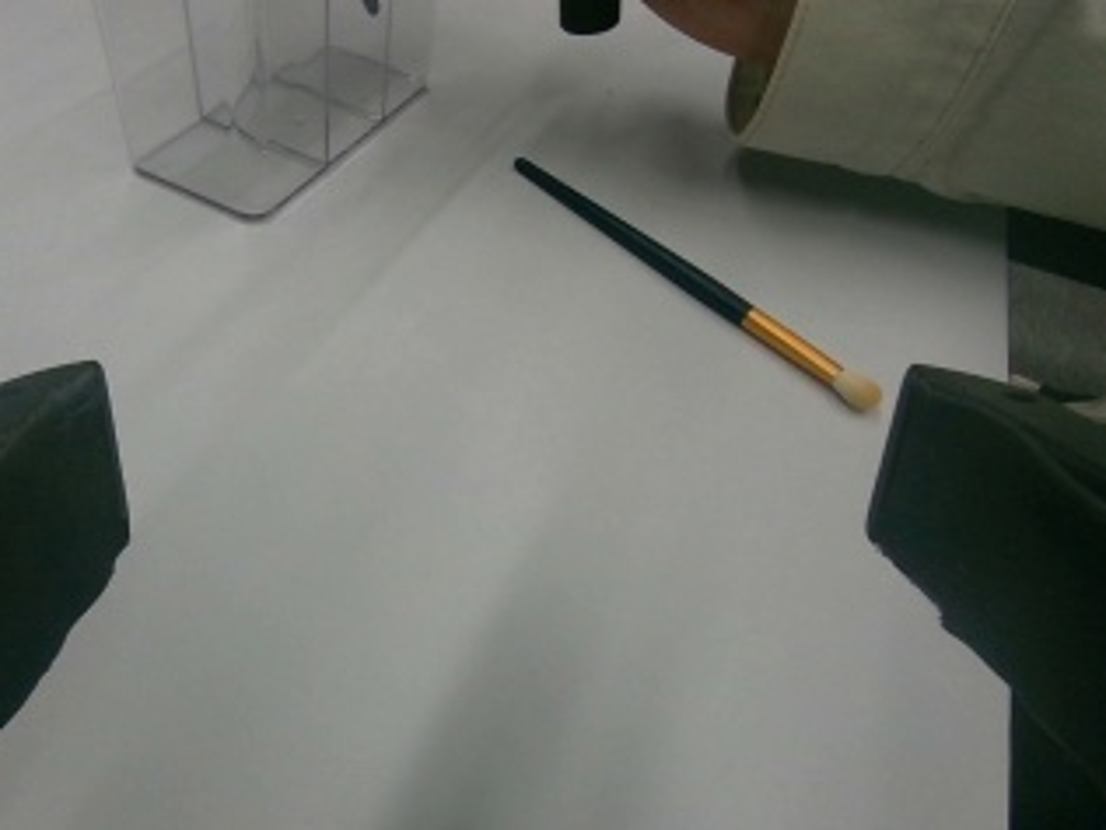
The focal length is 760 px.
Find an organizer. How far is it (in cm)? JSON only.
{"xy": [260, 82], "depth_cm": 23.8}
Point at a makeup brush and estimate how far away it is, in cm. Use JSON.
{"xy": [859, 393], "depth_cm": 23.3}
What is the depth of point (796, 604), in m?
0.192
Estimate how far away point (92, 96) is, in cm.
30.1
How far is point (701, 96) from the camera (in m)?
0.357
